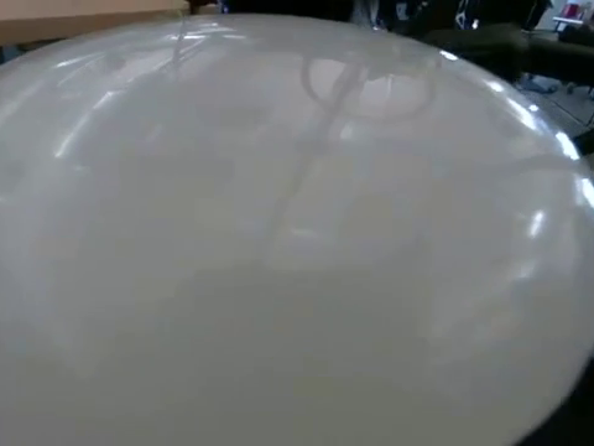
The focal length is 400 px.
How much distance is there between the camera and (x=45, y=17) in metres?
0.47

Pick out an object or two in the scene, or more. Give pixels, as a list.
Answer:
- globe [248, 236]

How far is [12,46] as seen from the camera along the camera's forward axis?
436 millimetres

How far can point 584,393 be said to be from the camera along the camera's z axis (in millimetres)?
70

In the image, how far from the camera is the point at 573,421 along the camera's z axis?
72 millimetres
